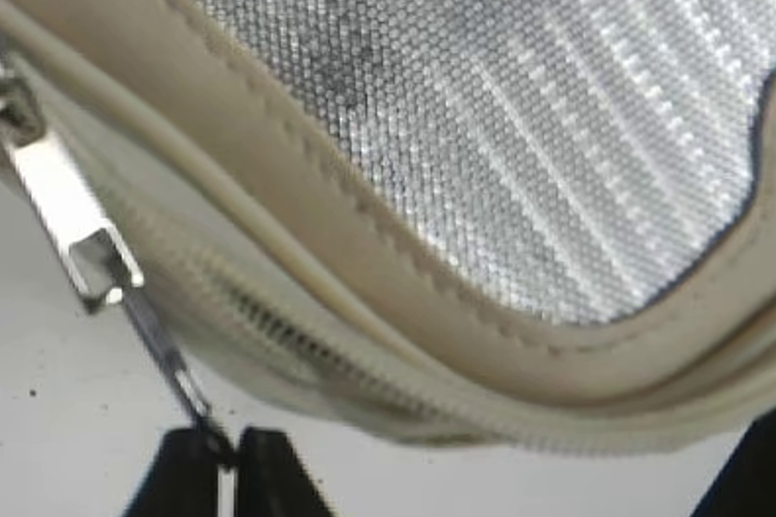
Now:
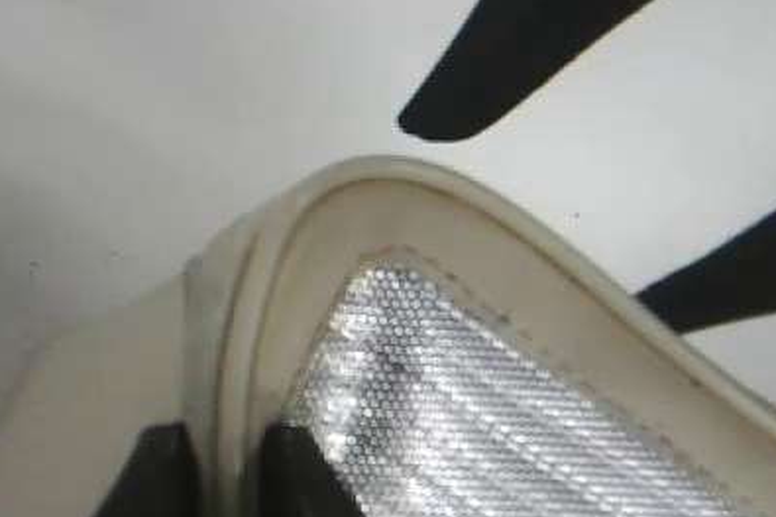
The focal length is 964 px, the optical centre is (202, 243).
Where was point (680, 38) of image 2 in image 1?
out of view
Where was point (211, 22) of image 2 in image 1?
out of view
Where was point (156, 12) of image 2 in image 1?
out of view
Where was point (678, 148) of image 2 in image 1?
out of view
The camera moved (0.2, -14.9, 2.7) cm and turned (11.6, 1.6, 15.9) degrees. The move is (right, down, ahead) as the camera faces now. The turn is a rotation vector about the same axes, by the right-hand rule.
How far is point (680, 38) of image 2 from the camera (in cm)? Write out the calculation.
Same point in image 1: out of view, so can't triangulate
Depth by eye ≈ 30.6 cm
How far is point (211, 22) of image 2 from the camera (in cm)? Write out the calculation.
Same point in image 1: out of view, so can't triangulate
Depth by eye ≈ 25.6 cm
